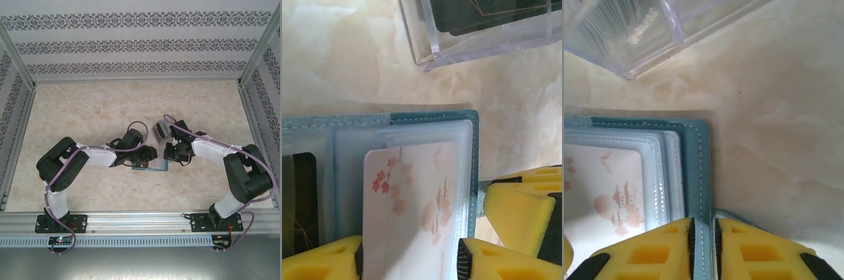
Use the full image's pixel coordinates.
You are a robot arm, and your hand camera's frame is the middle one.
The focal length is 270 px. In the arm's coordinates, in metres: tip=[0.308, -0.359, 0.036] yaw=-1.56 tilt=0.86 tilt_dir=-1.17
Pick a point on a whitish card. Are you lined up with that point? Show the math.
Whitish card: pixel (409, 211)
Where the gripper would land if lowered vertically: (398, 242)
Gap right in the picture ≈ 0.007 m
Gap up in the picture ≈ 0.010 m
Picture right, in the arm's axes = (cos(yaw), sin(yaw)) = (cos(-1.56), sin(-1.56)) = (0.011, -1.000)
Picture up, in the arm's axes = (-sin(yaw), cos(yaw)) = (1.000, 0.011)
Move = gap right × picture right + gap up × picture up = 0.007 × (0.011, -1.000) + 0.010 × (1.000, 0.011) = (0.010, -0.007) m
Target = tip + move = (0.308, -0.359) + (0.010, -0.007) = (0.318, -0.366) m
Distance to move = √(0.010² + (-0.007)²) = 0.012 m
Lined up (within 0.02 m)? 0.012 < 0.02, so yes
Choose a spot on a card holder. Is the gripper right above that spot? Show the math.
Card holder: pixel (433, 114)
Where the gripper would land if lowered vertically: (398, 242)
Gap right in the picture ≈ 0.032 m
Gap up in the picture ≈ 0.046 m
Picture right, in the arm's axes = (cos(yaw), sin(yaw)) = (cos(-1.56), sin(-1.56)) = (0.011, -1.000)
Picture up, in the arm's axes = (-sin(yaw), cos(yaw)) = (1.000, 0.011)
Move = gap right × picture right + gap up × picture up = 0.032 × (0.011, -1.000) + 0.046 × (1.000, 0.011) = (0.046, -0.031) m
Target = tip + move = (0.308, -0.359) + (0.046, -0.031) = (0.354, -0.390) m
Distance to move = √(0.046² + (-0.031)²) = 0.055 m
Lined up (within 0.02 m)? 0.055 ≥ 0.02, so no
